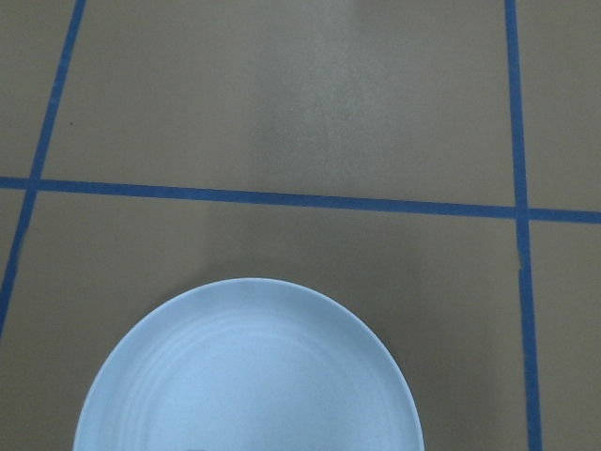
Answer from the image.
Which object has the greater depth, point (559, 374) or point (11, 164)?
point (11, 164)
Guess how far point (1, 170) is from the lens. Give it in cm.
36.6
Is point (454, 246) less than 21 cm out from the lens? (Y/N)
N.
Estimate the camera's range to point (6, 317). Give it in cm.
33.6
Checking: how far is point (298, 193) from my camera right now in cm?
35.7
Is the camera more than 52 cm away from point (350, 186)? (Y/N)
N.
